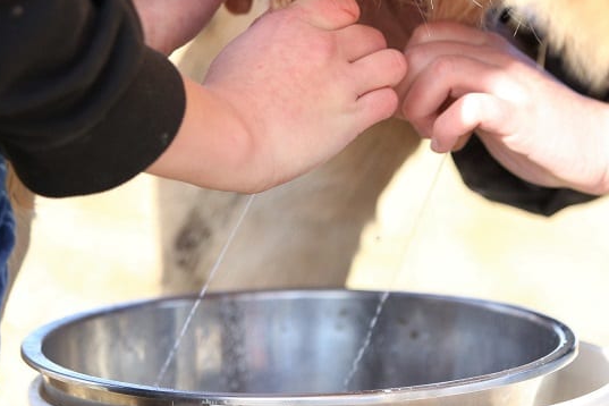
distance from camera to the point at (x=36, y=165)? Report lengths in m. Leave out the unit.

0.778

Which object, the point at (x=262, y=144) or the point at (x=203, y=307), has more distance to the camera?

point at (x=203, y=307)

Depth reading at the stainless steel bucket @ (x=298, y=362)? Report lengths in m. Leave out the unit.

1.012

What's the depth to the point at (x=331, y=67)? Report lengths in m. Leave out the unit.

0.894

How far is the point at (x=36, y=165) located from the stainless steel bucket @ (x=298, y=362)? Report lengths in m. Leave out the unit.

0.275

